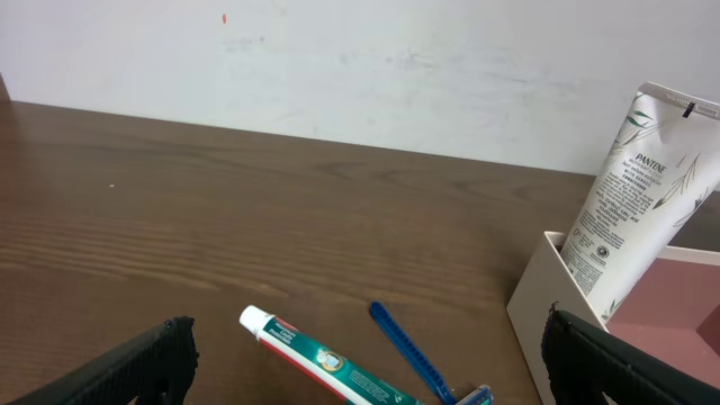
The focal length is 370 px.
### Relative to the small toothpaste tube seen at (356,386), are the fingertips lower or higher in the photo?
In the photo, the fingertips appear higher than the small toothpaste tube seen at (356,386).

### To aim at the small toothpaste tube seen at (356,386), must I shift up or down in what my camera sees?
To point right at the small toothpaste tube seen at (356,386), the image-frame shift for the gripper is down.

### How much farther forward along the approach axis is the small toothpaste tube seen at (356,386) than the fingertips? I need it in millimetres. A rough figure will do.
The axial distance from the jaws to the small toothpaste tube seen at (356,386) is 94 mm.

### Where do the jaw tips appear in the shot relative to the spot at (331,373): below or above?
In the shot, the jaw tips are above the spot at (331,373).

